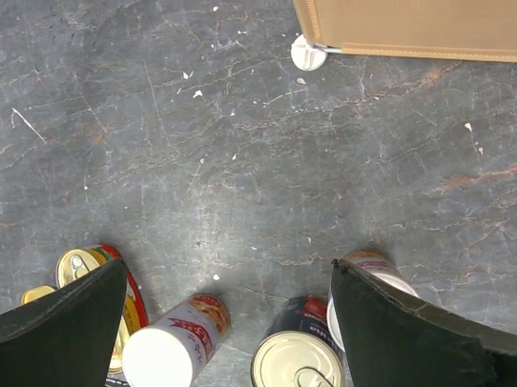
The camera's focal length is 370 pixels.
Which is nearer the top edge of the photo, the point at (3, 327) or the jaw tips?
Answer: The jaw tips.
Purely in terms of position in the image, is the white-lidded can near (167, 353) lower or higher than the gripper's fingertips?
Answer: Lower.
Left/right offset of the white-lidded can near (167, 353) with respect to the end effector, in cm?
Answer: Left: 5.1 cm.
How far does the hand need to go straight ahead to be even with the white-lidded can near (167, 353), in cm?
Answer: 3.4 cm.
